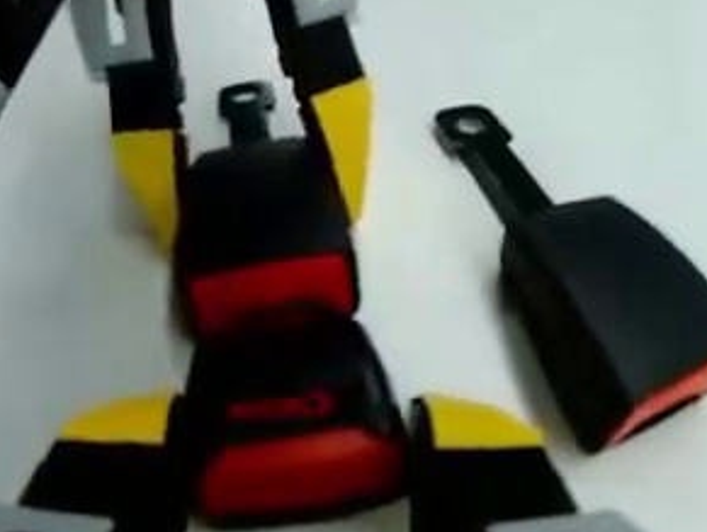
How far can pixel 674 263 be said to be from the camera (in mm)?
127

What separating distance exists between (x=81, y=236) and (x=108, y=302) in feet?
0.128

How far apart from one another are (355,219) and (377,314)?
0.039 metres

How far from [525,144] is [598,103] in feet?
0.209

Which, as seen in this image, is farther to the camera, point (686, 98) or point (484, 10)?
point (484, 10)

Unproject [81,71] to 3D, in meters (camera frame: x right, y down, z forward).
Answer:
(-0.174, -0.121, 0.279)

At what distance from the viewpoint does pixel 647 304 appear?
0.120 metres

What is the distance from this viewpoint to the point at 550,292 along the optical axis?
133mm

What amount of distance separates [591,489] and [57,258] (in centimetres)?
19.6

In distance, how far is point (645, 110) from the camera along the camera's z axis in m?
0.231

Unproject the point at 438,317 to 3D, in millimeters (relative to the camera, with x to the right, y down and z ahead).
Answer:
(26, 16, 158)

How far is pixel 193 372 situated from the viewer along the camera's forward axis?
123 mm

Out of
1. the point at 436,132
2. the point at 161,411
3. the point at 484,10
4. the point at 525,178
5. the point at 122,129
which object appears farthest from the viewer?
the point at 484,10

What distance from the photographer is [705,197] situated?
7.34 inches

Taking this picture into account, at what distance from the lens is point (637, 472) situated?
11.9cm

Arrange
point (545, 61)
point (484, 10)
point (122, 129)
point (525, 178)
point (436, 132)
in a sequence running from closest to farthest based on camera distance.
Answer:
point (122, 129)
point (525, 178)
point (436, 132)
point (545, 61)
point (484, 10)

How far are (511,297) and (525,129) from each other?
9.7 centimetres

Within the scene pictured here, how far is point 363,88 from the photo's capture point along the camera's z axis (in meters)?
0.162

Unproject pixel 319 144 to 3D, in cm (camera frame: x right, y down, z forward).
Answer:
(-1.1, -4.1, 17.1)

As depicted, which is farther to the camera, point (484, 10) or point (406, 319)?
point (484, 10)

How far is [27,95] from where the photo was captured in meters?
0.262

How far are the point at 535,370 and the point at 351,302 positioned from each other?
0.192 ft
